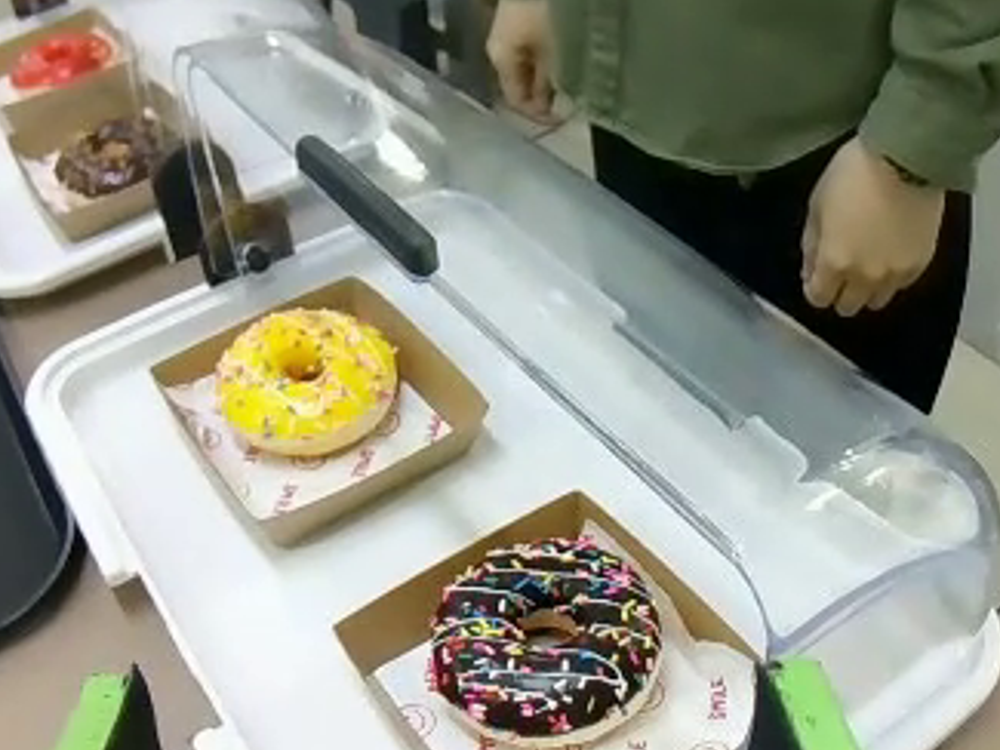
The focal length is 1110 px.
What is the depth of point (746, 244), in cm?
77.5
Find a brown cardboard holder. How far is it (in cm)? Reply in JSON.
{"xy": [438, 379], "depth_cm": 57.5}
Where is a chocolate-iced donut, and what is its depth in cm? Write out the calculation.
Position in the image: (546, 631)
Opposite edges: (432, 642), (660, 642)
Size in pixels = 660 - 432 = 228 px
Actual size ≈ 9.1 cm
Distance from the camera = focal length * actual size / size in pixels = 1110 * 9.1 / 228 = 44.3 cm
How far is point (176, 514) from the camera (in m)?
0.54
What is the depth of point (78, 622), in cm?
49.3
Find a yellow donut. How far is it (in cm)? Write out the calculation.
Position in the image: (309, 379)
Opposite edges: (216, 384), (395, 384)
Size in pixels = 395 - 216 = 179 px
Actual size ≈ 9.2 cm
Distance from the camera = focal length * actual size / size in pixels = 1110 * 9.2 / 179 = 57.1 cm
